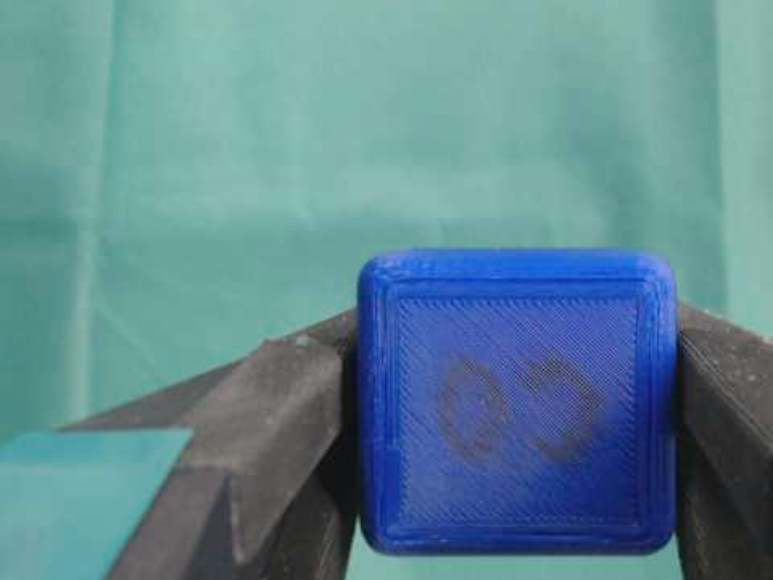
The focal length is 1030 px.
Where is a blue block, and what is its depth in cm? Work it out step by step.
Position in the image: (517, 368)
Endpoints: (361, 401), (669, 401)
Size in pixels = 669 − 361 = 308 px
True size ≈ 4.1 cm
Depth = focal length × true size ÷ size in pixels = 1030 × 4.1 ÷ 308 = 13.7 cm
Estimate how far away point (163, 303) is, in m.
0.398
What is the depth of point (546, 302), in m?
0.136
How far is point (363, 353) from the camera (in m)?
0.137
